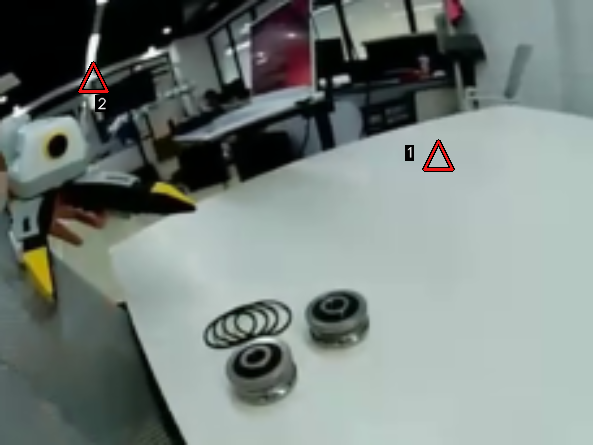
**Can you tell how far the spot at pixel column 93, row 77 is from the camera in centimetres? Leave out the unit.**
413.8

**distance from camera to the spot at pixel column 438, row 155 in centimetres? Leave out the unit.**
52.6

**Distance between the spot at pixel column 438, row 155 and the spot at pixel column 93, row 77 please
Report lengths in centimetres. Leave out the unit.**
494.1

